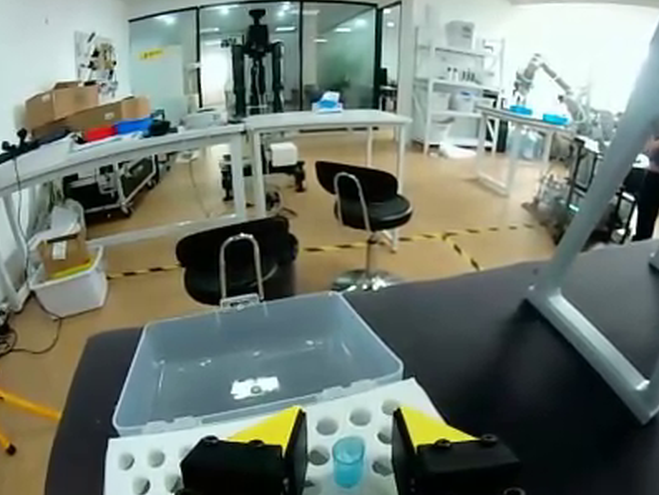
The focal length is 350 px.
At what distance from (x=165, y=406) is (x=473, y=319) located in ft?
0.779

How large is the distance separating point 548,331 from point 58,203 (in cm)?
291.7

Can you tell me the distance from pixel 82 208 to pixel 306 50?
421.8cm

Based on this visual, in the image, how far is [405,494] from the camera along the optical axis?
75 millimetres

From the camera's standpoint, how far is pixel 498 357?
22.6cm

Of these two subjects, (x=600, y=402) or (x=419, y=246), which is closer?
(x=600, y=402)

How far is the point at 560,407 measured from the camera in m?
0.180

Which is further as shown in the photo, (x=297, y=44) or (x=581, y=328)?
(x=297, y=44)

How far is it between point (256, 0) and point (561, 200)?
16.211 feet

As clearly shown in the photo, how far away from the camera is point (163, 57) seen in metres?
4.435

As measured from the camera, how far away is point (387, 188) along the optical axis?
1.161m

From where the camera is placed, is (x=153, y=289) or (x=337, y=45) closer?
(x=153, y=289)

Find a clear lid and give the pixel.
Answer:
(256, 362)

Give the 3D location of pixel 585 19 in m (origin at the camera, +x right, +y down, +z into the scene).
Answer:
(3.601, -3.475, 3.292)

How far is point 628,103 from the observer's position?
0.159 metres

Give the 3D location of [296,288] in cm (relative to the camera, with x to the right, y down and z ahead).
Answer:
(-16.0, 19.5, 168.9)

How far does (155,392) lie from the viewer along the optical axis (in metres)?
0.179

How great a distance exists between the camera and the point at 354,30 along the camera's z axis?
16.264 ft
